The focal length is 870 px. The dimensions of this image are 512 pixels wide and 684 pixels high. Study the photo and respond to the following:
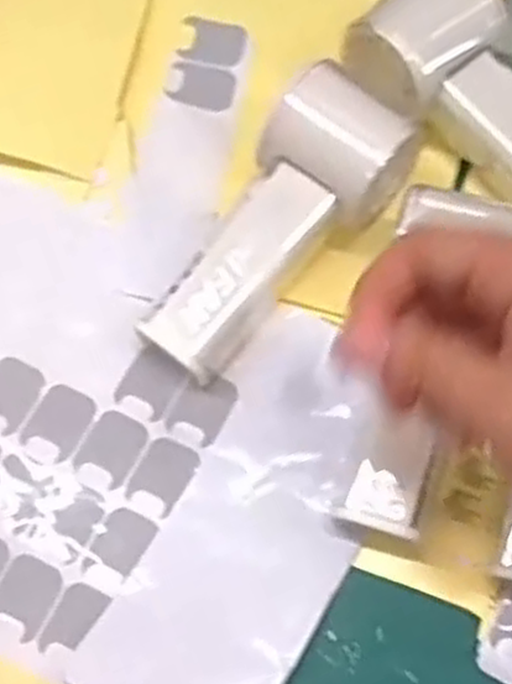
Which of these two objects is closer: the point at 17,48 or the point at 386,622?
the point at 386,622

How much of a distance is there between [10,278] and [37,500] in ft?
0.357

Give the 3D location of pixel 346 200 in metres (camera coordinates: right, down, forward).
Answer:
(0.040, -0.062, 0.396)

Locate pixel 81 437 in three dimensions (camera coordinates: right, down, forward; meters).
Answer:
(-0.078, 0.043, 0.386)

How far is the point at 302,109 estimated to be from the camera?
394 millimetres

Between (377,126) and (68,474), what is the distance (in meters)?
0.204

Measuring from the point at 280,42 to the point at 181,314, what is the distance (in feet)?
0.543

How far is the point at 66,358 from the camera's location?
40.1cm

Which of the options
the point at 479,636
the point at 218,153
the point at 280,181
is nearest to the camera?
the point at 479,636

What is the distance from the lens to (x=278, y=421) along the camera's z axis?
392mm

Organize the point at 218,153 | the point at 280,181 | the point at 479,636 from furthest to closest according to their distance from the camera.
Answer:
1. the point at 218,153
2. the point at 280,181
3. the point at 479,636

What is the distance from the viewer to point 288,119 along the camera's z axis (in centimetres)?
39.6

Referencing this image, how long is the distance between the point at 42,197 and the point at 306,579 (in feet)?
0.725

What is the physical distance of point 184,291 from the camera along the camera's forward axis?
15.26 inches

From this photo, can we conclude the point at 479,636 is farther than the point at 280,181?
No

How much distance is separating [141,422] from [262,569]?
0.086 metres

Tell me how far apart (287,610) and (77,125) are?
0.257 metres

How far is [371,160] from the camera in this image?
1.278 ft

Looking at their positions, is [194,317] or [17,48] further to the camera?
[17,48]

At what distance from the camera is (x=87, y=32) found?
0.470m

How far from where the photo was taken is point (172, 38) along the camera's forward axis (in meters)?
0.466

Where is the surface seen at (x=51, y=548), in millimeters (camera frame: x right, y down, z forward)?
(-88, 88, 366)

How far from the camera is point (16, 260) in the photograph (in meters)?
0.420
